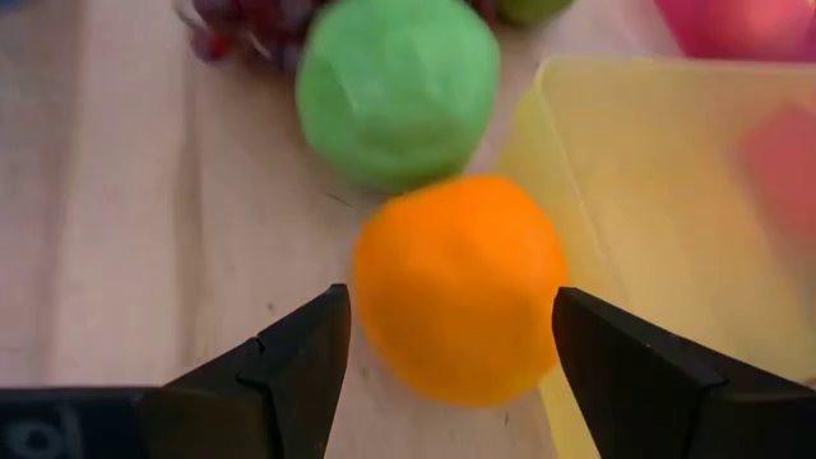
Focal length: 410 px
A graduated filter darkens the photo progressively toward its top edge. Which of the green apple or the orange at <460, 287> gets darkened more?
the green apple

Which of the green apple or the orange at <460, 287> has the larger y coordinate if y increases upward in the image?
the green apple

